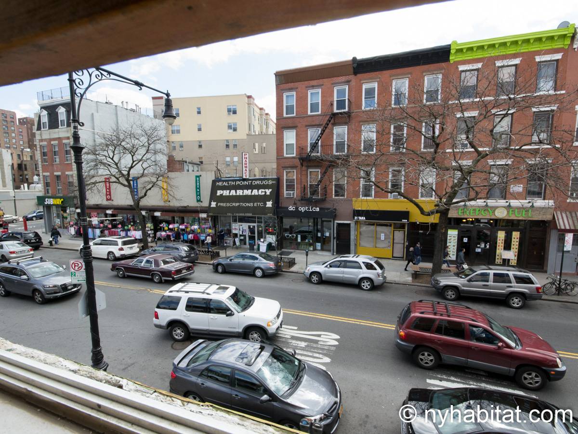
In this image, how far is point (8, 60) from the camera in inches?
49.8

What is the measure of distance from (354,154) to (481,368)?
43.4ft

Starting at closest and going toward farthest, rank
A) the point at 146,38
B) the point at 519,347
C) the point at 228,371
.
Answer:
the point at 146,38
the point at 228,371
the point at 519,347

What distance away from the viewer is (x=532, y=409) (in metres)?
4.95

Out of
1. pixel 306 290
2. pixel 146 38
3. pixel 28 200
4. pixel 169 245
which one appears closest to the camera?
pixel 146 38

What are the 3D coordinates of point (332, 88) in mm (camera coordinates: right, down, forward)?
(3188, -9352, 21656)

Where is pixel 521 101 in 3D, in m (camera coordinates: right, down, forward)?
(10.39, -5.16, 13.23)

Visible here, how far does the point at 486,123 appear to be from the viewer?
17.7 metres

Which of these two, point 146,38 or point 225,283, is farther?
point 225,283

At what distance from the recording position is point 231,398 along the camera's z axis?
225 inches

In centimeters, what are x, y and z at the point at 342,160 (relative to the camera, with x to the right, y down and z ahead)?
(336, -351, 1852)

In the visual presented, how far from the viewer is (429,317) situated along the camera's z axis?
25.8 feet

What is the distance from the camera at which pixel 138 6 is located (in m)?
0.89

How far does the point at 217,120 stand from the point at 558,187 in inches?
1749

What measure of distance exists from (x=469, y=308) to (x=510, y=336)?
1.13 metres

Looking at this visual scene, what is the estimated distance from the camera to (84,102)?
3222 centimetres

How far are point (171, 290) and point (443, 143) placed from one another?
1780 cm

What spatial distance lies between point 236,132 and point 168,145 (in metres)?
11.3

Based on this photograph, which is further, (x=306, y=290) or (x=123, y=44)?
(x=306, y=290)

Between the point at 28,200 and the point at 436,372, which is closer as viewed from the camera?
the point at 436,372

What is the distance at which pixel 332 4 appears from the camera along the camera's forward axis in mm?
933

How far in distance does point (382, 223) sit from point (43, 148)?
3773 centimetres

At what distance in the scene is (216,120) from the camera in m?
47.8
